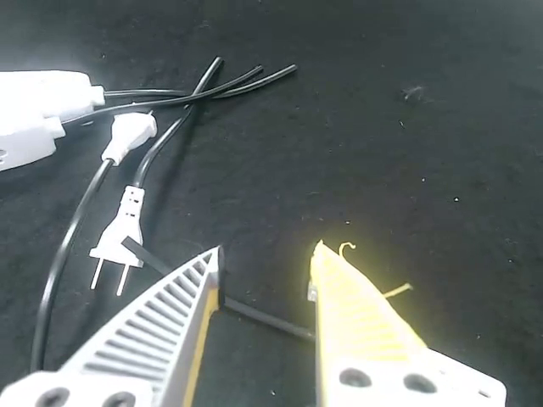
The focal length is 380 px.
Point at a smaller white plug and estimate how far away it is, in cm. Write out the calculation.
Pixel: (128, 135)
Edge pixels: (103, 151), (150, 113)
Size in pixels = sqrt((150 - 103)^2 + (151 - 113)^2) = 60 px
Real size: about 3.5 cm
Distance from the camera = focal length * real size / size in pixels = 380 * 3.5 / 60 = 22.2 cm
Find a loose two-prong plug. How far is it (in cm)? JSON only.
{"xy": [119, 245], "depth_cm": 18.2}
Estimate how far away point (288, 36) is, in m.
0.294
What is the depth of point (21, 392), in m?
0.068
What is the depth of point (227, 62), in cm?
27.2
